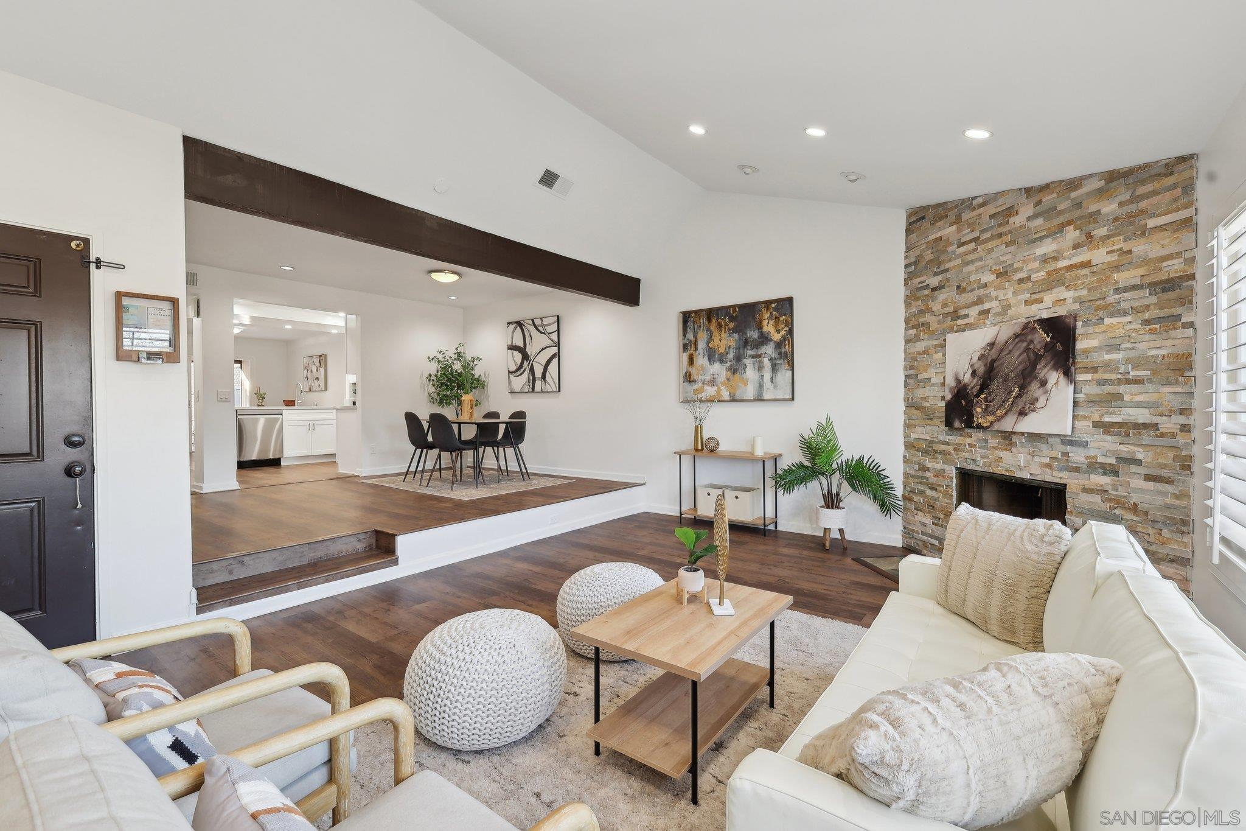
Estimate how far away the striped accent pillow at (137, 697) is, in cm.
119.2
